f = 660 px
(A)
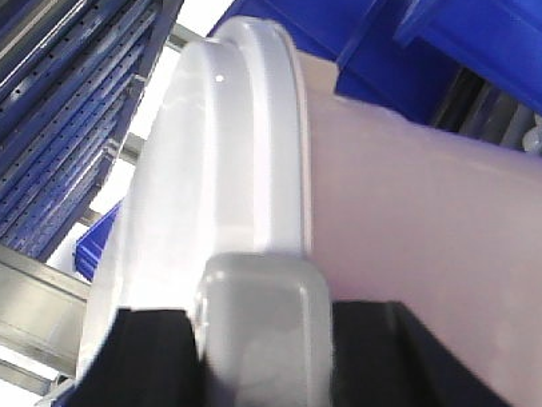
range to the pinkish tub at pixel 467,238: 14.2 cm
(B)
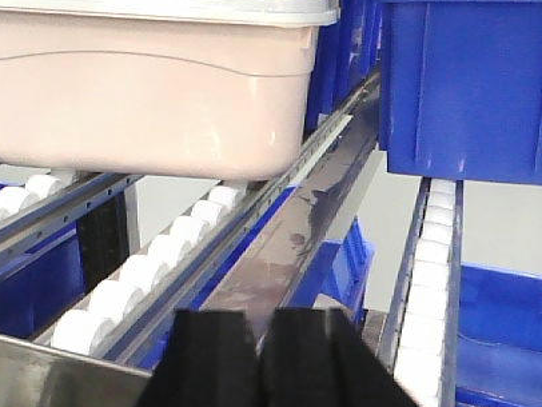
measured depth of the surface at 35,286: 118.2 cm
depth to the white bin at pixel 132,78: 50.3 cm
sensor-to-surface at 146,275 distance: 40.2 cm
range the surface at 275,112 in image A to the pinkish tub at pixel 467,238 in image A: 4.9 cm
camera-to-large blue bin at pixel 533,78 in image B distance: 55.3 cm
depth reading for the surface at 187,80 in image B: 50.2 cm
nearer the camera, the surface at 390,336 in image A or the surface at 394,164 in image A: The surface at 390,336 in image A
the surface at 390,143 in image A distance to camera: 14.6 cm
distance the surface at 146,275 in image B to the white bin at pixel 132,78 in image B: 17.5 cm
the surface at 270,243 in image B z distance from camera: 39.8 cm
